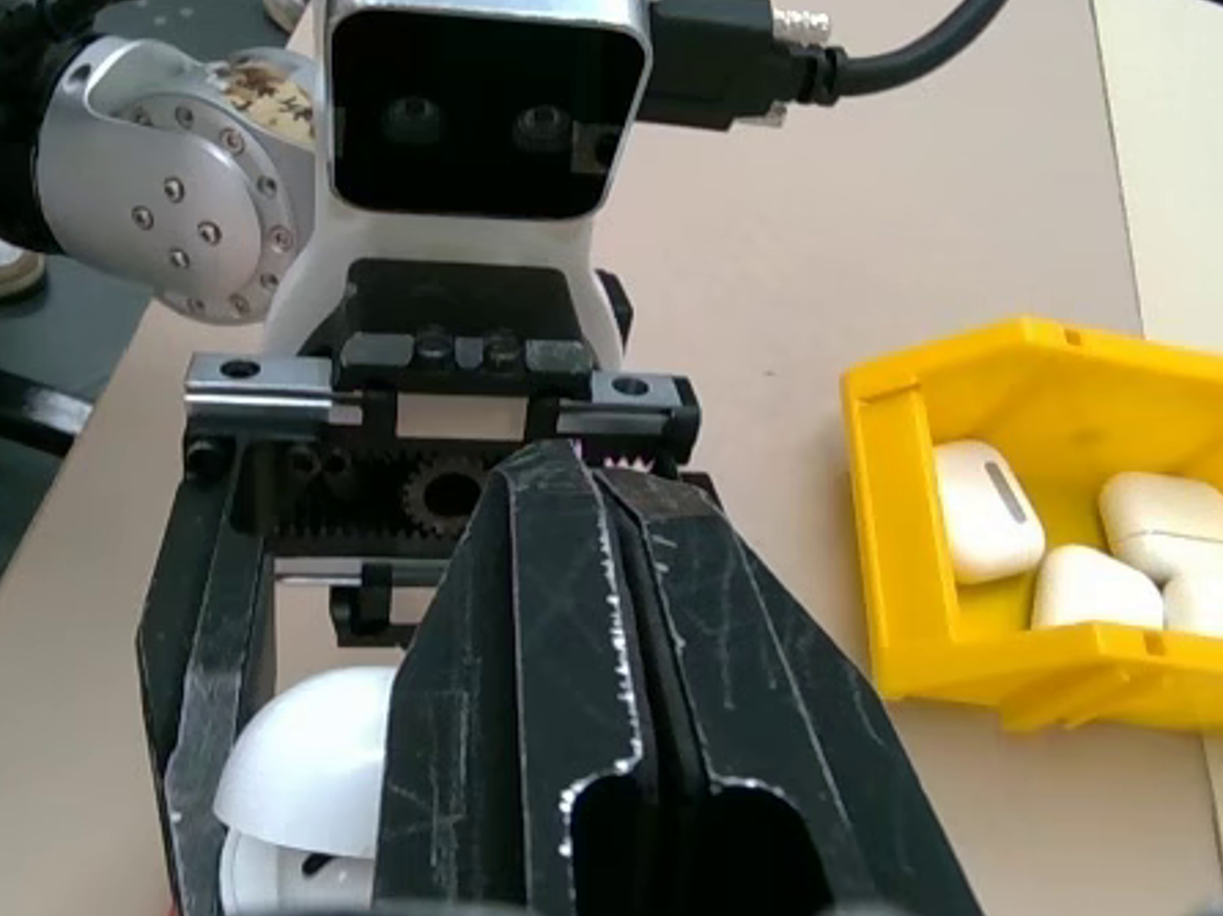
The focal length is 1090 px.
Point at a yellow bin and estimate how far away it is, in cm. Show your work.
Pixel: (1084, 407)
Edge pixels: (1104, 717), (1146, 343)
Size in the image = √((1146 - 1104)² + (717 - 343)²) = 376 px
Real size ≈ 11.8 cm
Depth = focal length · real size / size in the image = 1090 · 11.8 / 376 = 34.2 cm
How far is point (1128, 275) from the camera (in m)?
0.488
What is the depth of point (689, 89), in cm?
15.3
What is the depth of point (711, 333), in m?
0.406
